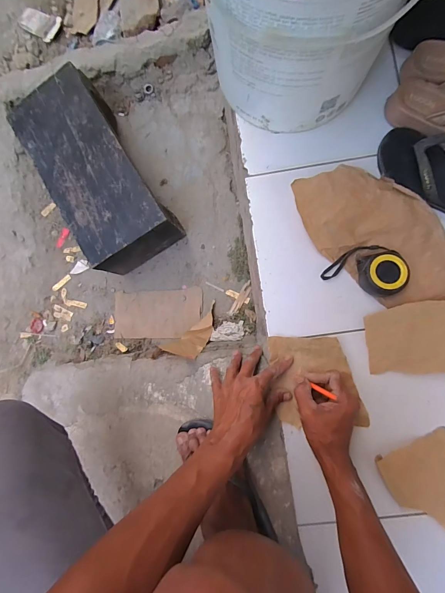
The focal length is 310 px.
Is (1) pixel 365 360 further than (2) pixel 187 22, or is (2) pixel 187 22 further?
(2) pixel 187 22

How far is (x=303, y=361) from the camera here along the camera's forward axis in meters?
0.53

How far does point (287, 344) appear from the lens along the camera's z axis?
0.52 m

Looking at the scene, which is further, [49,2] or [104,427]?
[49,2]

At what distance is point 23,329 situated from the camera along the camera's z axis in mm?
819

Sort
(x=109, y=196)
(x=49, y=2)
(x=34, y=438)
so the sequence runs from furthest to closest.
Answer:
(x=49, y=2)
(x=109, y=196)
(x=34, y=438)

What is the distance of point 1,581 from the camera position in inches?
13.73

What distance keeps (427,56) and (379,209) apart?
26.6 cm

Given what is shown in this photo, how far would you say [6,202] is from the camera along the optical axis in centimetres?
80.3

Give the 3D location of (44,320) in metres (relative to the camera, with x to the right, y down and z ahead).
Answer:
(-0.473, 0.065, 0.817)

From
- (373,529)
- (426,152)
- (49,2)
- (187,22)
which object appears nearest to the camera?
(373,529)

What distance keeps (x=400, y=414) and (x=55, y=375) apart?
2.408ft

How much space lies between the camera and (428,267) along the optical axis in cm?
51.3

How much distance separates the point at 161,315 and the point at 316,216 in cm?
43.1

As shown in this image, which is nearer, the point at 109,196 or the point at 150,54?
the point at 109,196

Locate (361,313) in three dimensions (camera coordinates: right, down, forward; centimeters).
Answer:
(23.6, 2.9, 52.2)

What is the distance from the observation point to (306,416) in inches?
17.77

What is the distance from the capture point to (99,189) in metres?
0.65

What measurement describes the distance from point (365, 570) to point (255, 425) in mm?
200

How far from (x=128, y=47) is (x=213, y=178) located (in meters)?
0.36

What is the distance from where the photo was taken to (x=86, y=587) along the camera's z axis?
0.864 ft

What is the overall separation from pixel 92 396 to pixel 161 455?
0.21 meters

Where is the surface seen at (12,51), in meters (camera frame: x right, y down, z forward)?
(-0.556, -0.647, 0.829)
